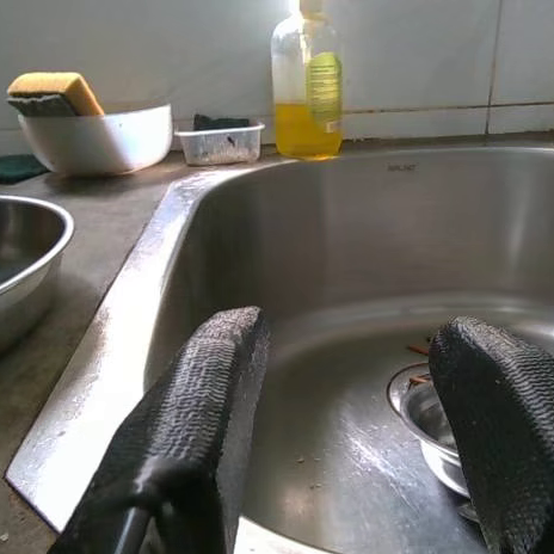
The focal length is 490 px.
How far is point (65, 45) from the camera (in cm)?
46.9
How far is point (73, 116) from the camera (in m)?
0.388
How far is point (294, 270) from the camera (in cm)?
49.8
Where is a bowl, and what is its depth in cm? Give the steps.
Pixel: (114, 143)
Edge pixels: (31, 147), (171, 138)
Size in the image = sqrt((171 - 31)^2 + (147 - 138)^2) = 140 px
True size ≈ 11.7 cm
Depth = focal length * true size / size in the image = 490 * 11.7 / 140 = 41.0 cm
